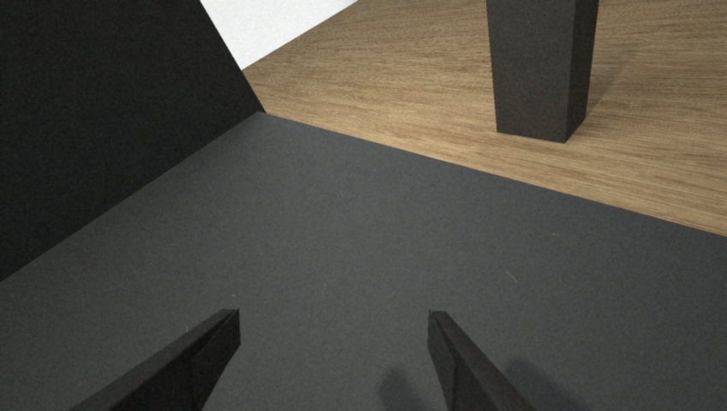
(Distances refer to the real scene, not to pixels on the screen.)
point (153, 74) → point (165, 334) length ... 39 centimeters.
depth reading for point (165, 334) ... 26 centimeters.
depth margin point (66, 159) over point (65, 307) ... 10 centimeters.
